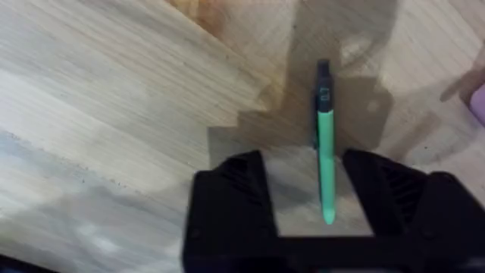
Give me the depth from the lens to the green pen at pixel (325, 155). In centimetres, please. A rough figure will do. The range from the camera to the green pen at pixel (325, 155) is 20 centimetres.
